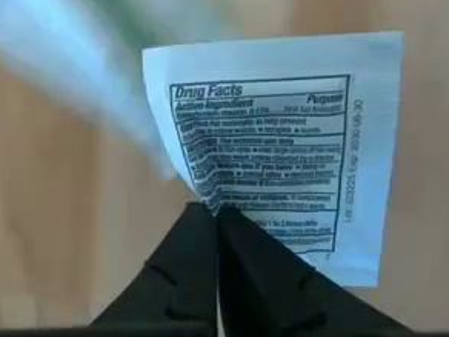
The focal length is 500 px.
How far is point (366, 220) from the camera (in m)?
0.108
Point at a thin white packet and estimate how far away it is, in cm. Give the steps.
Location: (274, 108)
Endpoints: (171, 159), (392, 159)
Size in the image = 392 - 171 = 221 px
Physical size ~ 4.6 cm
Distance from the camera = focal length * physical size / size in the image = 500 * 4.6 / 221 = 10.4 cm
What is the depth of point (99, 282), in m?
0.131
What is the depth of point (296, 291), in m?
0.068
